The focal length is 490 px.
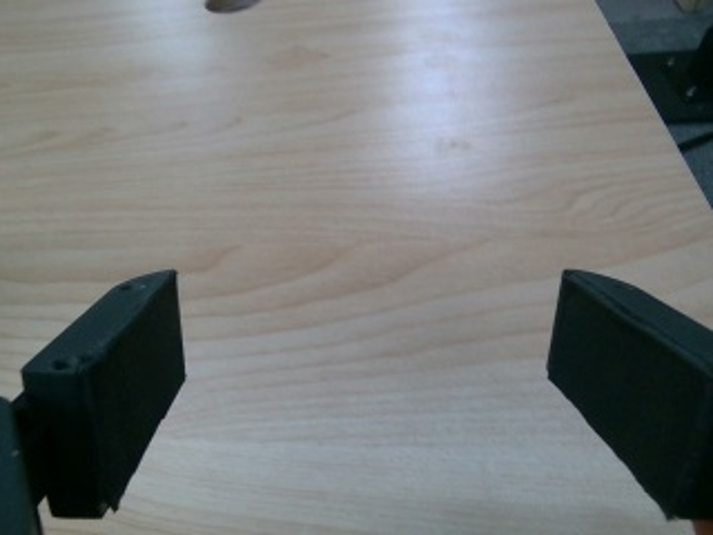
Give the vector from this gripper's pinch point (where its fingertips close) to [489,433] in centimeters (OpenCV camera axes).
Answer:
(4.1, 4.7, 4.7)

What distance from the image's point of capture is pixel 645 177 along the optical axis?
0.726 ft

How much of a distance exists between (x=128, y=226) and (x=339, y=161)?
0.360 ft

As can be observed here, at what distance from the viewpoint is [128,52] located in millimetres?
339

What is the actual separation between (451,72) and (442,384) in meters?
0.193

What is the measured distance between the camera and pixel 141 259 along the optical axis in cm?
21.8

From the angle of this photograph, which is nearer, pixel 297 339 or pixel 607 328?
pixel 607 328

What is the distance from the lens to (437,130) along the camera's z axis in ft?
0.831

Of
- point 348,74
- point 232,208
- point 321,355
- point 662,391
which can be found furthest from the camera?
point 348,74

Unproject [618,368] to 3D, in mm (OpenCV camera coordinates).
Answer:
(41, 16, 79)

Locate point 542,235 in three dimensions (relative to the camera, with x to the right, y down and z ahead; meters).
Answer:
(0.077, -0.013, 0.206)

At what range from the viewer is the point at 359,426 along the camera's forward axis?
0.164 metres

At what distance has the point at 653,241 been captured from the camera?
0.654ft

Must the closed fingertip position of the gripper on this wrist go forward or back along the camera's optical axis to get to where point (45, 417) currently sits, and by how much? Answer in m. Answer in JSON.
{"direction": "back", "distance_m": 0.051}

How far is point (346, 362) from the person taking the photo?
17.8 cm

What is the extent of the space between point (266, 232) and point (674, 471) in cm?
18.0

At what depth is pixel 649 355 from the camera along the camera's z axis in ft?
0.238

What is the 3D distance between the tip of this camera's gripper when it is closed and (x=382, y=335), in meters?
0.074

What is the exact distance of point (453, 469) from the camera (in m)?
0.153

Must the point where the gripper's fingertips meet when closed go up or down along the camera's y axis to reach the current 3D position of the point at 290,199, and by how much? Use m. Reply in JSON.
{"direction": "up", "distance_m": 0.039}

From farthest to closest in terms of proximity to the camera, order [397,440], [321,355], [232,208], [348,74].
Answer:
[348,74] → [232,208] → [321,355] → [397,440]

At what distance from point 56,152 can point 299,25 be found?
181 mm

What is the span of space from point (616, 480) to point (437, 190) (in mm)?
133

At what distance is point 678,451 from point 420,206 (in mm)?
164

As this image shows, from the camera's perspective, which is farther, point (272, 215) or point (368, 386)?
point (272, 215)

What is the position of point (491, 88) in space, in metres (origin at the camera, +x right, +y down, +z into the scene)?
(0.074, -0.099, 0.271)

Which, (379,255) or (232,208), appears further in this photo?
(232,208)
